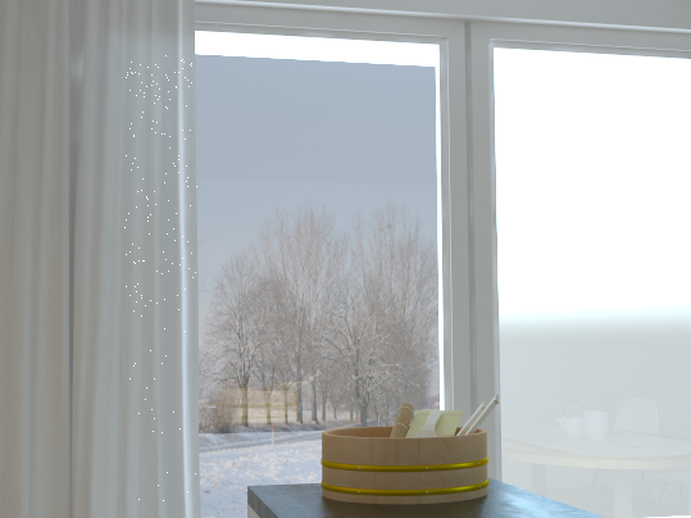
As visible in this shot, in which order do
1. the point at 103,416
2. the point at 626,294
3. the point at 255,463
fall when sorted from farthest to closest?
the point at 626,294, the point at 255,463, the point at 103,416

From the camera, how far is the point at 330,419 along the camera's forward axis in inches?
155

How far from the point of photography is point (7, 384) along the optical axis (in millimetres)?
3573

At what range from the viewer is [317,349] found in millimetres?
3946

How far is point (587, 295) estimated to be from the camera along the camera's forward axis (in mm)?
4160

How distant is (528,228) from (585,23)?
792mm

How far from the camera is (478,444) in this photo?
97.9 inches

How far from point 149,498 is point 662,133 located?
2.29 m

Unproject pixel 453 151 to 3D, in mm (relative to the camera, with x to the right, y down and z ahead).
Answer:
(388, -386, 4065)

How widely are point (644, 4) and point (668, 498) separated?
184 cm

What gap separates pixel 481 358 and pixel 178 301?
1.09m

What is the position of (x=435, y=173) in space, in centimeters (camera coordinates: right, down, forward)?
(32, -31, 408)

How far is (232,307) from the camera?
3.90 meters

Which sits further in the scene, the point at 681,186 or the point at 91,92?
the point at 681,186

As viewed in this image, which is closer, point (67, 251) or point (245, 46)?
point (67, 251)

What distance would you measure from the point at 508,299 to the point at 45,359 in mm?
1612

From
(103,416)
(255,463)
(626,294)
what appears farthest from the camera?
(626,294)

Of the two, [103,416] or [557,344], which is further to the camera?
[557,344]

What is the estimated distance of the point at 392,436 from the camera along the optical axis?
2668mm

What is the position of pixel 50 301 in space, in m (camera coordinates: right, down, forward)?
(-0.93, 0.13, 3.63)

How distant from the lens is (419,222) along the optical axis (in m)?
4.06

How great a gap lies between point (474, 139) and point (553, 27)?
1.75 ft

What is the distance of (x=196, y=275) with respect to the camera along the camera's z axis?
3.77 metres
